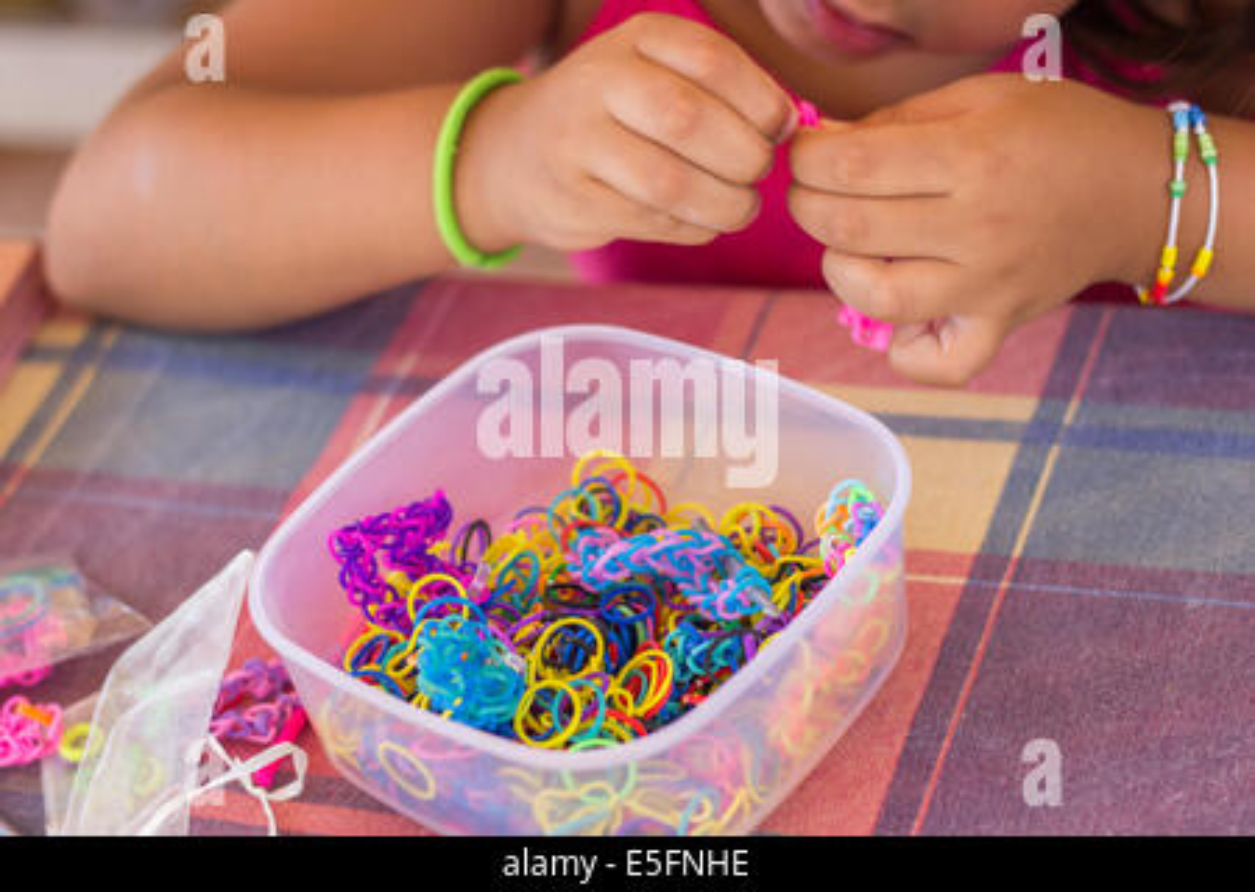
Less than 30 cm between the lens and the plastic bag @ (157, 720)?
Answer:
No.
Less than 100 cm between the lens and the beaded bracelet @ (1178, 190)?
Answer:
Yes.
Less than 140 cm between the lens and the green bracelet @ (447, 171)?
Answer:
Yes.
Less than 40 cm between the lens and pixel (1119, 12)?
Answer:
No.
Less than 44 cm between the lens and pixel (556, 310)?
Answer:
No.
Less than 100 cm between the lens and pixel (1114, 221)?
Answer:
Yes.
